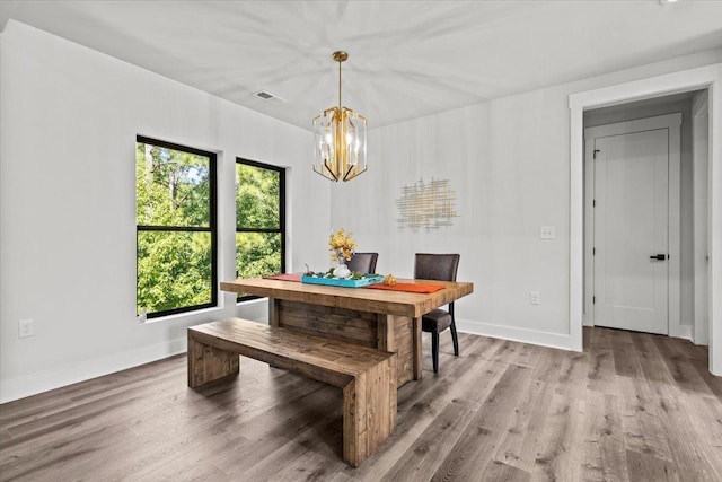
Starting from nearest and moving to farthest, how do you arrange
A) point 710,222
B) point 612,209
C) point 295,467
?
point 295,467
point 710,222
point 612,209

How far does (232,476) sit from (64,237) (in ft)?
7.47

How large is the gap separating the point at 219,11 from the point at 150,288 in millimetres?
2449

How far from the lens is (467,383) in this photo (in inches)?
107

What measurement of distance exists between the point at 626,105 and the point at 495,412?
12.9 ft

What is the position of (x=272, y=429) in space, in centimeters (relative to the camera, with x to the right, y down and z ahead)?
(-52, 110, 206)

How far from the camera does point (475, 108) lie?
161 inches

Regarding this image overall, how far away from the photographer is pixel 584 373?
2.92m

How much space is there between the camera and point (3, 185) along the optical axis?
245 centimetres

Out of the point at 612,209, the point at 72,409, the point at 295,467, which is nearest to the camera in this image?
the point at 295,467

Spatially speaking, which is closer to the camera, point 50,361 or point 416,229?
point 50,361

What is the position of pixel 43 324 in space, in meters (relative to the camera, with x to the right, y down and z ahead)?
(-2.34, 0.62, 2.61)

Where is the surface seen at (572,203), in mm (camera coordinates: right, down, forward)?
(2092, -368, 3508)

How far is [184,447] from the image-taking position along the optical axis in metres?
1.88

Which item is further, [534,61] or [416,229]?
[416,229]

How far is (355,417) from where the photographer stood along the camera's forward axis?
5.73 feet

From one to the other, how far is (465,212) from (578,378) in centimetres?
205

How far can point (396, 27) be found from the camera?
2.55 meters

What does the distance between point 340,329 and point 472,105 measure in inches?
118

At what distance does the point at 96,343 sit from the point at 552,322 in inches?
165

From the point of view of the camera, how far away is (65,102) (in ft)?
8.98

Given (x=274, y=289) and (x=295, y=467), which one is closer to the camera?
(x=295, y=467)

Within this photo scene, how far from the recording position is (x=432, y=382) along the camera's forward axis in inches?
108
